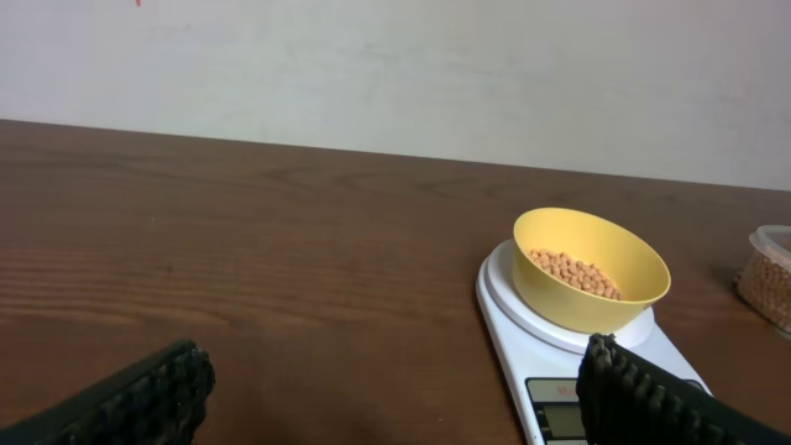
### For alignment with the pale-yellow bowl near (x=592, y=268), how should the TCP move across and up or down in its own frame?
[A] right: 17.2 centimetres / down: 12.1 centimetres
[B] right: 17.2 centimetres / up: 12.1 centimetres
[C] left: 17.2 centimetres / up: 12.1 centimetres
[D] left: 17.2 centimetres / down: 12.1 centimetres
A

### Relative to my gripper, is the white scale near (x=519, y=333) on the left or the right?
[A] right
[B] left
A

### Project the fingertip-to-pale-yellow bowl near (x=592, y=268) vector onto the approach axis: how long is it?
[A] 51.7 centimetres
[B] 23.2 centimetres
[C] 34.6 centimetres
B

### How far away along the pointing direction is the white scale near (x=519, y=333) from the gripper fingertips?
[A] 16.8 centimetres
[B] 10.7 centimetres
A

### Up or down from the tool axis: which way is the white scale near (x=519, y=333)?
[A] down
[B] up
A

